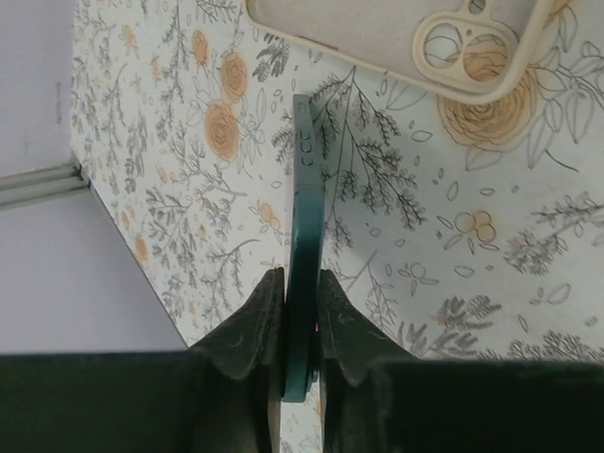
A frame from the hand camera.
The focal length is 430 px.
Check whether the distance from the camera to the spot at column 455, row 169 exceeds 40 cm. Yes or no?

no

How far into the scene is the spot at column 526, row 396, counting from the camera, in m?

roughly 0.032 m

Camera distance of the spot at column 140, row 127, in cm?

roughly 38.3 cm

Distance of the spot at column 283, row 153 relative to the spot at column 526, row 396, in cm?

roughly 23.3 cm

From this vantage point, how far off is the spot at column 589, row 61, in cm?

roughly 13.6 cm

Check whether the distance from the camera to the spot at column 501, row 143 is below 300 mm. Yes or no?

yes

